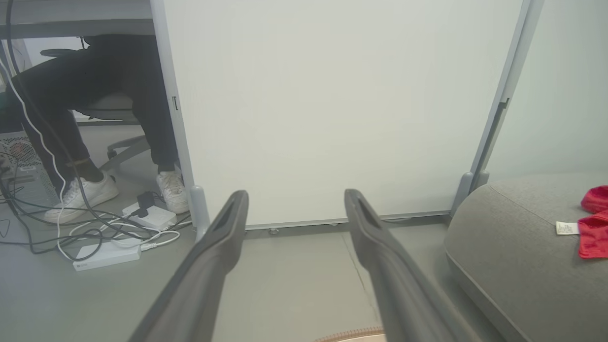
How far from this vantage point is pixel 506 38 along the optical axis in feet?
2.312

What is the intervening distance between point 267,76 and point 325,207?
469mm

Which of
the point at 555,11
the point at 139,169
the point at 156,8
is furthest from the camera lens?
the point at 139,169

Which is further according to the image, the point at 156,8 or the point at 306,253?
the point at 306,253

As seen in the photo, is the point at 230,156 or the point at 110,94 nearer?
the point at 230,156

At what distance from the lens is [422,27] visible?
0.655 m

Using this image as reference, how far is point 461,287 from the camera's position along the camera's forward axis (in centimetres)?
65.4

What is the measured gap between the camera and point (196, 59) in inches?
23.63

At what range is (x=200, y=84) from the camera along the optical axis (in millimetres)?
625

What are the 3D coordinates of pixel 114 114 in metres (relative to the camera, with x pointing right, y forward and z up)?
(-0.849, 1.045, 0.254)

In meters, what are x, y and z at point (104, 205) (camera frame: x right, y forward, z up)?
(-0.939, 1.078, -0.163)

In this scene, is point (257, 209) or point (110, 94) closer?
point (257, 209)

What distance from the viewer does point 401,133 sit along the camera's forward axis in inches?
30.83

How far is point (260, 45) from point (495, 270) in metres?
0.773

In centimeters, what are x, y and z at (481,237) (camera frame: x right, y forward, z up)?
(42.9, 56.5, -16.0)

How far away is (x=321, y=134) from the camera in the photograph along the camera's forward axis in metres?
0.737

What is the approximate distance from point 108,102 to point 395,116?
119.2 centimetres

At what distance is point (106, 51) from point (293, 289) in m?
1.170

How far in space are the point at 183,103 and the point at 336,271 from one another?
0.675 metres

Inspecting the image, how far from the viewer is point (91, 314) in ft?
1.950

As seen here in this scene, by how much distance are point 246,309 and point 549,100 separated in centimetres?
121.5

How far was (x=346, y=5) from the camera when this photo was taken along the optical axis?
1.981ft

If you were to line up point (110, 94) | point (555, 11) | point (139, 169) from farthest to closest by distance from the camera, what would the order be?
point (139, 169)
point (110, 94)
point (555, 11)
